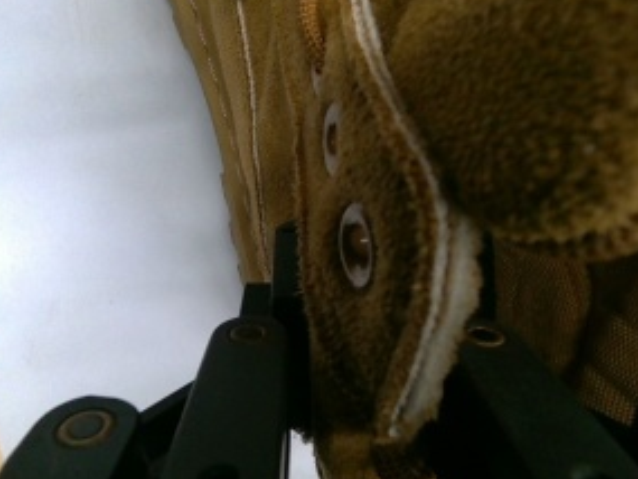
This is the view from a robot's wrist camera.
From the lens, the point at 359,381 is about 2.7in away.
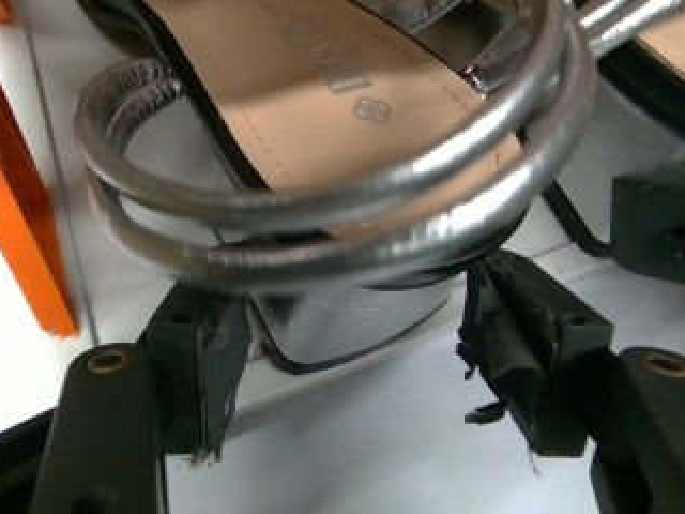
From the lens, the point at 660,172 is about 4.7in away.
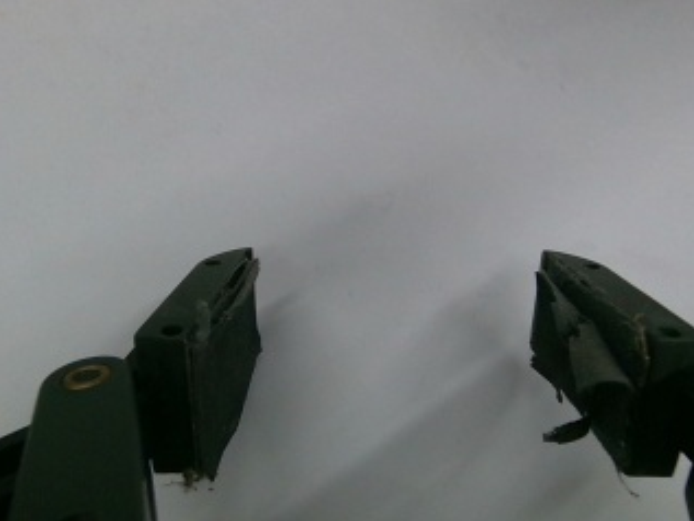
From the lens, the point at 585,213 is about 5.1in away.
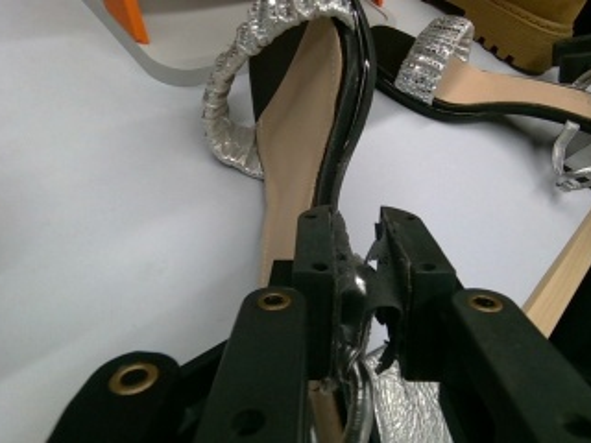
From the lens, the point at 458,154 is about 11.2in away.
